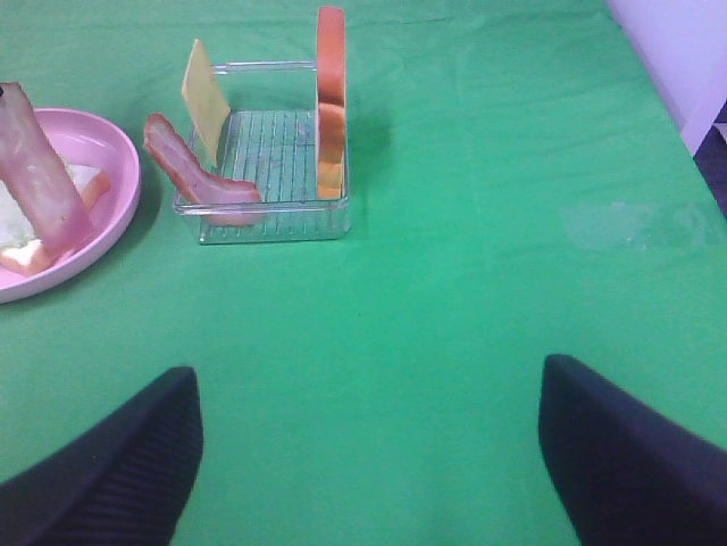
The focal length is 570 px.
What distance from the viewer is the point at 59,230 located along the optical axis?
0.438 m

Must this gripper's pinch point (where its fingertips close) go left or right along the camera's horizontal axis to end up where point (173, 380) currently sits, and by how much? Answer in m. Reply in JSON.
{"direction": "left", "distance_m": 0.036}

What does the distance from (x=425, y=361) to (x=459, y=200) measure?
158mm

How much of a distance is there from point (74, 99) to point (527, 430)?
0.523 metres

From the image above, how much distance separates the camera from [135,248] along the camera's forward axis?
454 millimetres

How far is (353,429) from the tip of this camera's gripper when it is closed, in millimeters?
251

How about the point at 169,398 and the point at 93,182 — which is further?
the point at 93,182

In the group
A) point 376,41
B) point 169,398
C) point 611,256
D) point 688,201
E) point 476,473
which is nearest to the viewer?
point 169,398

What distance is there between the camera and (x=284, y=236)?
456 mm

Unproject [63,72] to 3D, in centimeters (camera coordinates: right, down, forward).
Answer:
(-31.7, -19.1, 60.6)

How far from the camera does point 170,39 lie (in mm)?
647

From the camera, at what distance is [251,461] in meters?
0.347

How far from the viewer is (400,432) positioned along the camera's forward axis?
35.7cm

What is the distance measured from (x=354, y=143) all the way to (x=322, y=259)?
141 mm

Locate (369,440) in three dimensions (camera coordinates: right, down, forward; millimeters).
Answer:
(4, 117, 354)

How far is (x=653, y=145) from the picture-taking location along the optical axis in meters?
0.530

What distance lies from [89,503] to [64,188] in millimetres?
416

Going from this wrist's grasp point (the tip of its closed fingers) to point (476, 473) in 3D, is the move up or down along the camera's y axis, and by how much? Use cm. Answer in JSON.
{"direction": "down", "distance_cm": 10.0}

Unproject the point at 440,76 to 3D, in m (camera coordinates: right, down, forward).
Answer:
(0.081, -0.185, 0.600)

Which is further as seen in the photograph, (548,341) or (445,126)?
(445,126)

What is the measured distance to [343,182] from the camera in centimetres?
46.9

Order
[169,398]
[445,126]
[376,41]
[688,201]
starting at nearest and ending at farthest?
[169,398]
[688,201]
[445,126]
[376,41]

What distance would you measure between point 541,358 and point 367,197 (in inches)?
7.70

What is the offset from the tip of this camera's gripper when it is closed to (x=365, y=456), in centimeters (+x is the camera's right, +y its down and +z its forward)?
(0.1, 9.3, 22.7)

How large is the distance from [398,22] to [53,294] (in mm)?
471

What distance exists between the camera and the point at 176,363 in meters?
0.389

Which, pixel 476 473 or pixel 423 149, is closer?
pixel 476 473
